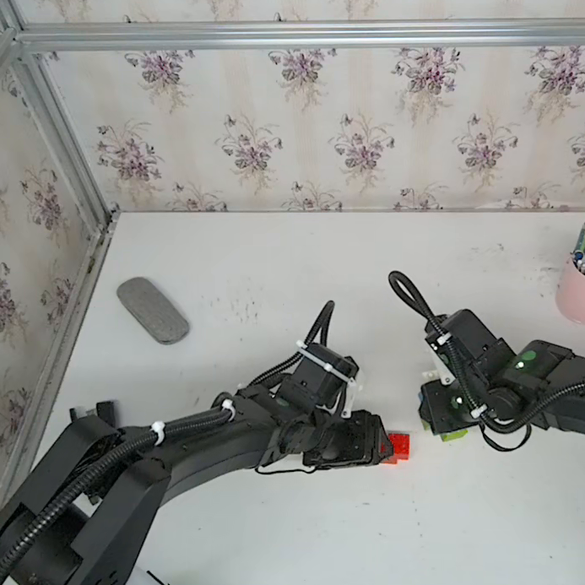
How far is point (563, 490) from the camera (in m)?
0.871
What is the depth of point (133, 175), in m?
1.181
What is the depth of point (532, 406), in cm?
59.9
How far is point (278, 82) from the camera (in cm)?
105.6
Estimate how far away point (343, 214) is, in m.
1.251
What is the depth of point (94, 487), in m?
0.430
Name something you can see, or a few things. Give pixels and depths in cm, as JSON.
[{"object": "black stapler", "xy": [101, 409], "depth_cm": 92.8}, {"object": "pink pen cup", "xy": [581, 299], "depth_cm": 99.5}, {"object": "grey oval eraser", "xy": [138, 295], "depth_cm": 105.4}]
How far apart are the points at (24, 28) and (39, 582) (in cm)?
83.3
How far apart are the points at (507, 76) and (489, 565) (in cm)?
76.3
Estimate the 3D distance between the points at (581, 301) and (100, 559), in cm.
78.4
